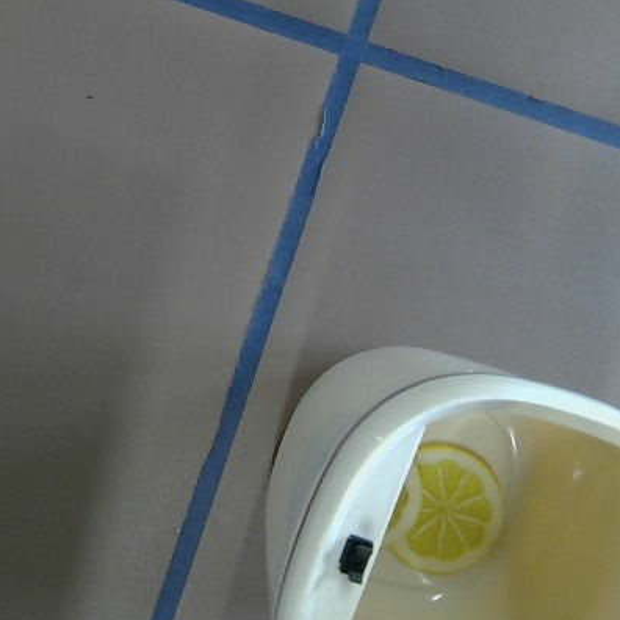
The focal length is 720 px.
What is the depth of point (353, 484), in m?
0.21
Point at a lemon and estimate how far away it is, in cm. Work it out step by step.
Position in the image: (446, 520)
Opposite edges: (428, 572), (472, 452)
Size in pixels = sqrt((472 - 428)^2 + (572 - 452)^2) = 128 px
Real size: about 6.0 cm
Distance = focal length * real size / size in pixels = 720 * 6.0 / 128 = 33.8 cm
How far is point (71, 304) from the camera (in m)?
0.34
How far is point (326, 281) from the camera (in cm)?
34.4
